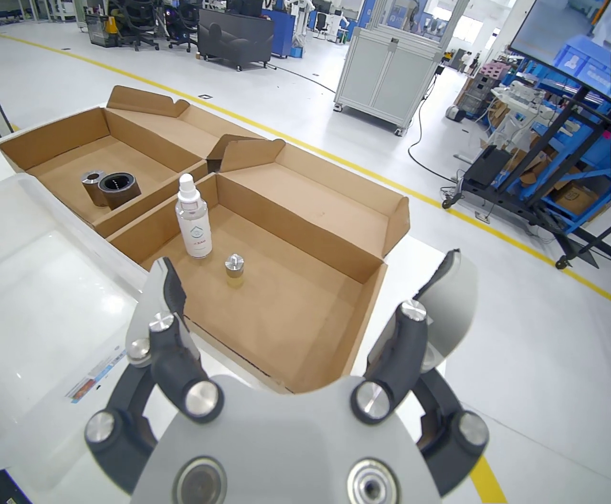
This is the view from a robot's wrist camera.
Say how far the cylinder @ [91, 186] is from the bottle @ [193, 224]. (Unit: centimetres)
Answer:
Just about 21.6 centimetres.
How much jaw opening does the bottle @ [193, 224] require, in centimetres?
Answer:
roughly 3.9 centimetres
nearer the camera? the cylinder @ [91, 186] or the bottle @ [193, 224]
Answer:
Going with the bottle.
